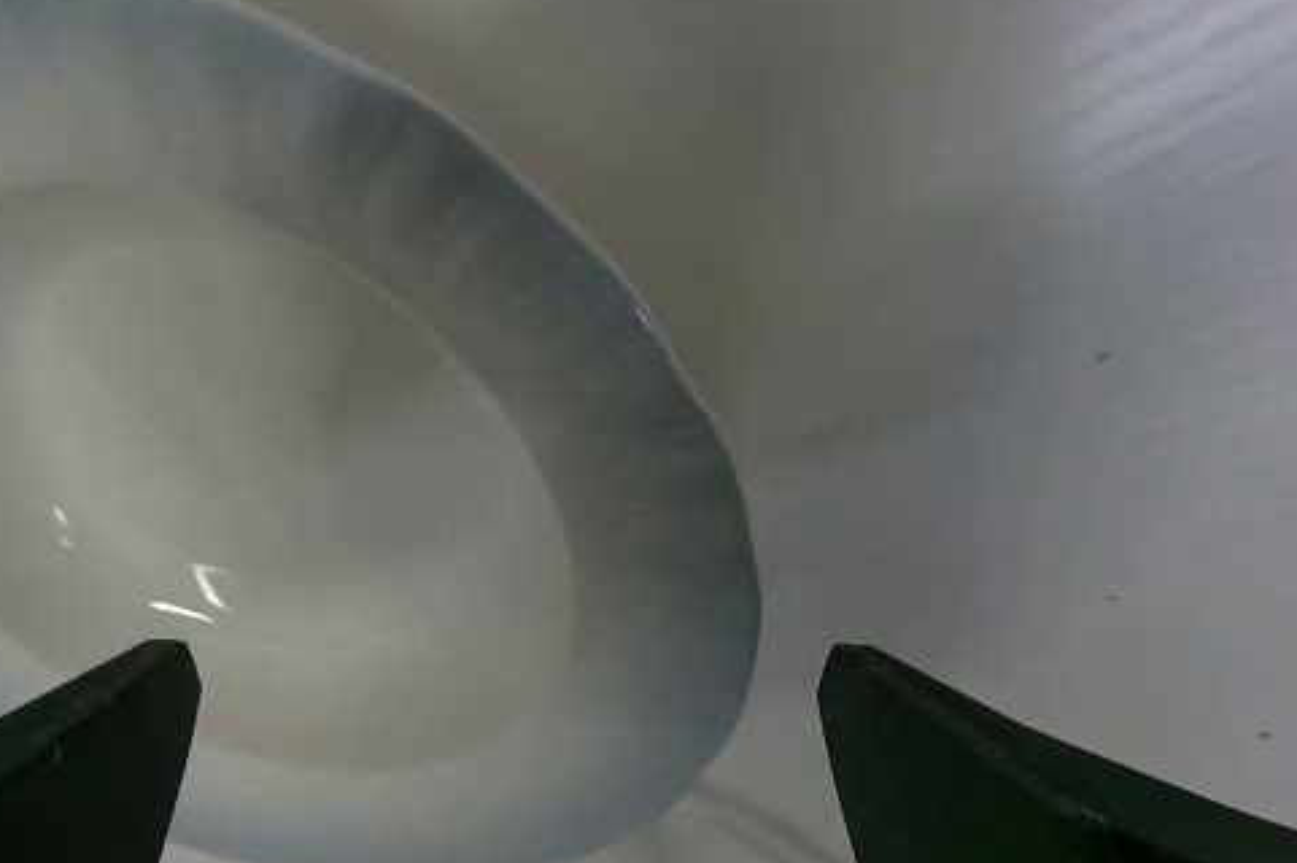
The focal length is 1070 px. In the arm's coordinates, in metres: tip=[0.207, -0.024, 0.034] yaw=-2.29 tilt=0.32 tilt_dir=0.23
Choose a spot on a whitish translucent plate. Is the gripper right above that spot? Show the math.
Whitish translucent plate: pixel (179, 392)
Going straight down, the gripper lands at: (547, 536)
Gap right in the picture ≈ -0.074 m
Gap up in the picture ≈ 0.006 m
Picture right, in the arm's axes = (cos(yaw), sin(yaw)) = (cos(-2.29), sin(-2.29)) = (-0.659, -0.752)
Picture up, in the arm's axes = (-sin(yaw), cos(yaw)) = (0.752, -0.659)
Move = gap right · picture right + gap up · picture up = -0.074 · (-0.659, -0.752) + 0.006 · (0.752, -0.659) = (0.053, 0.052) m
Goal = tip + move = (0.207, -0.024) + (0.053, 0.052) = (0.260, 0.028) m
Length of the move = √(0.053² + 0.052²) = 0.074 m
Lined up (within 0.02 m)? 0.074 ≥ 0.02, so no
